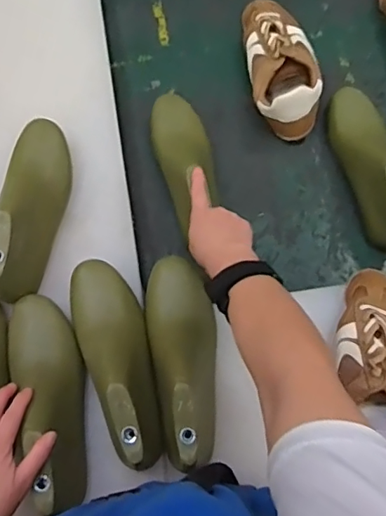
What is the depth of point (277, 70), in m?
0.727
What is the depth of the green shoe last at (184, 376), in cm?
57.1
